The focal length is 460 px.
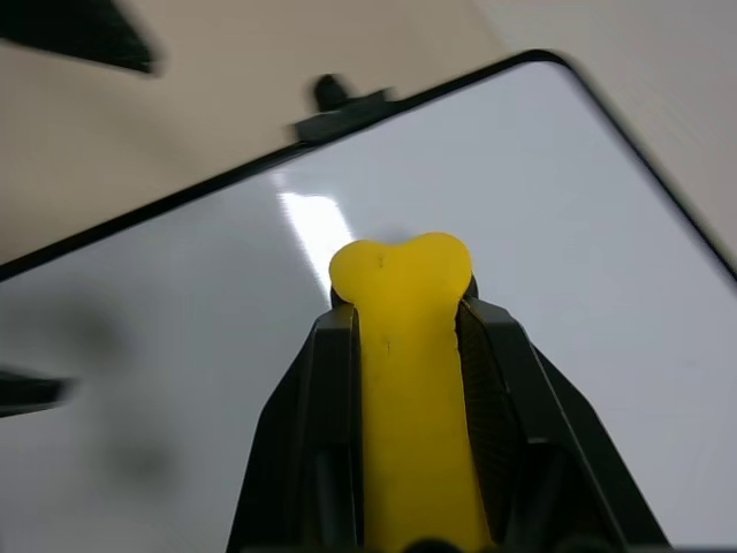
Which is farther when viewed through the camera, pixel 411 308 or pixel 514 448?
pixel 411 308

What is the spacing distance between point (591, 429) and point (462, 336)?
0.105ft

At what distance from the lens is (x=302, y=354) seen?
0.082 meters

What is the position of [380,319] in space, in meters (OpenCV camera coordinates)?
(0.004, 0.009, 0.094)

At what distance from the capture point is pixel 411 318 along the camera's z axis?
9.5cm

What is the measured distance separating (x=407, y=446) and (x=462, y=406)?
0.013 metres

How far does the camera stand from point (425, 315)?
0.096 meters

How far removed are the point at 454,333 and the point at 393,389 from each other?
18 millimetres

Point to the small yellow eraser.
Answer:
[405,381]

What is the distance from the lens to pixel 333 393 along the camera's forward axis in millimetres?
68

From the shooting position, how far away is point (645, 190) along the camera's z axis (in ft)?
0.424

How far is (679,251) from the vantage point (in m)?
0.124

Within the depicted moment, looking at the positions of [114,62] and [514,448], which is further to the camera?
[114,62]

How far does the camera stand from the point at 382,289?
3.83 inches

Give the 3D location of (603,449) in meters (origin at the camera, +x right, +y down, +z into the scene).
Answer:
(0.034, 0.025, 0.063)

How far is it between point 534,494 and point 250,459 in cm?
4.1

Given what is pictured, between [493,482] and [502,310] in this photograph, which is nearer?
[493,482]

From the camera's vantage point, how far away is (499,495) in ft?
0.223
